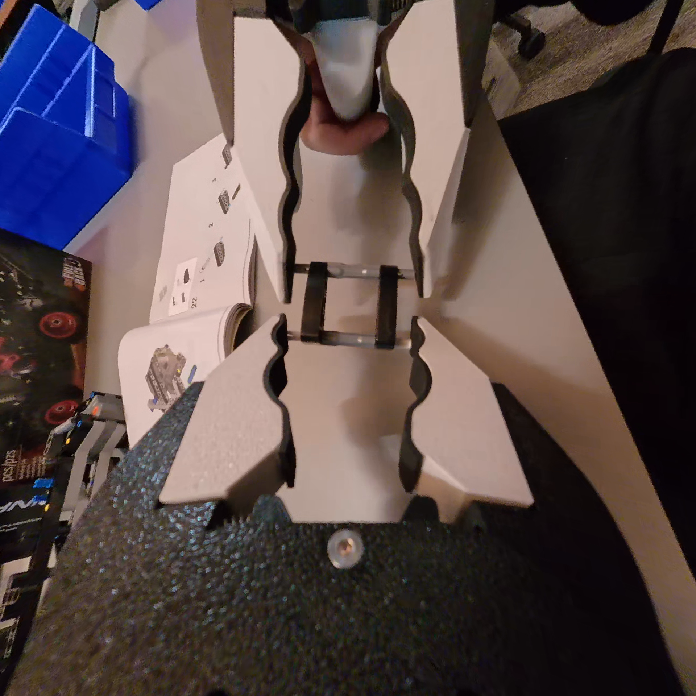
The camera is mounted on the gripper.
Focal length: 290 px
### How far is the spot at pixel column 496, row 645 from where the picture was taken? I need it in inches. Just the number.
1.6

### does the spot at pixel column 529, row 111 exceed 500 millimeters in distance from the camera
No

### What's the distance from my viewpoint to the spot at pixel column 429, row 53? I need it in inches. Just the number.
4.1

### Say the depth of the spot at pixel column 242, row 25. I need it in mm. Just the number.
105

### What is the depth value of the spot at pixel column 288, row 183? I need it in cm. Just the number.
11.6

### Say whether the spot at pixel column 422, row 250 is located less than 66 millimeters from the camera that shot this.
No

